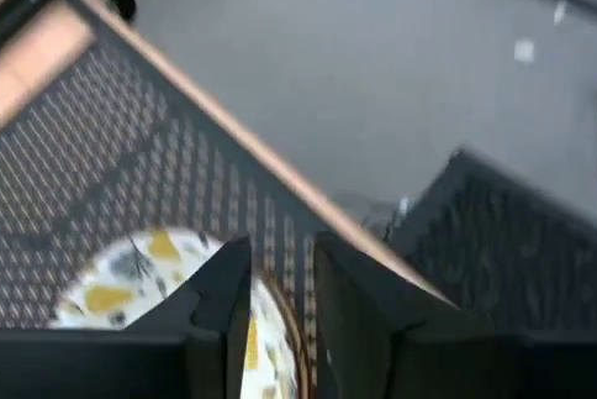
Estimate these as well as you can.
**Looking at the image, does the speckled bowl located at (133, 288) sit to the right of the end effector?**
no

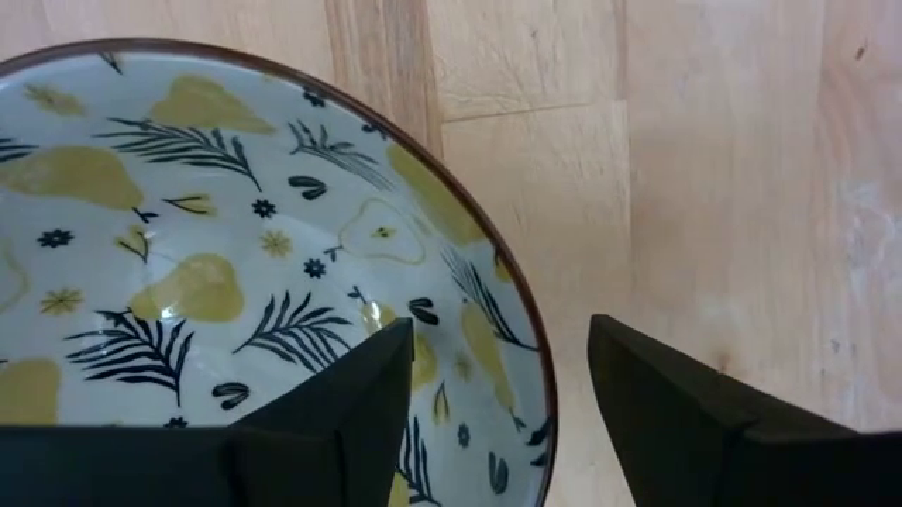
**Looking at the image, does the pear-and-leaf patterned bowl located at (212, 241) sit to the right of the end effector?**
no

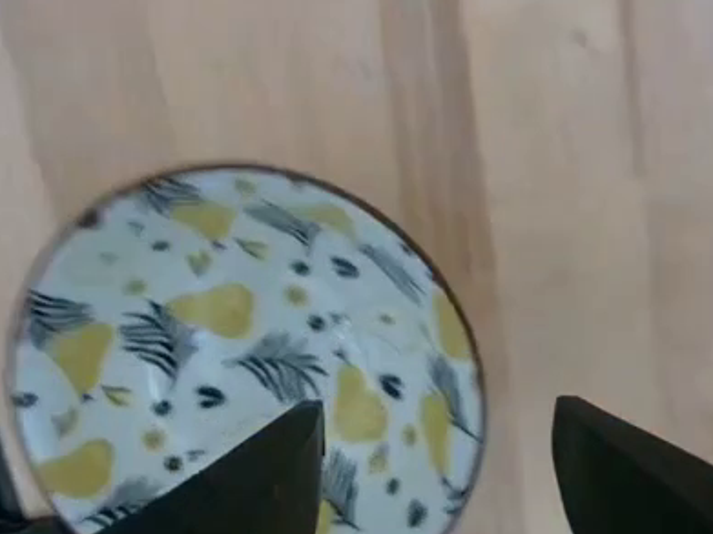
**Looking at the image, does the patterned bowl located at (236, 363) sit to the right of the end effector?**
no

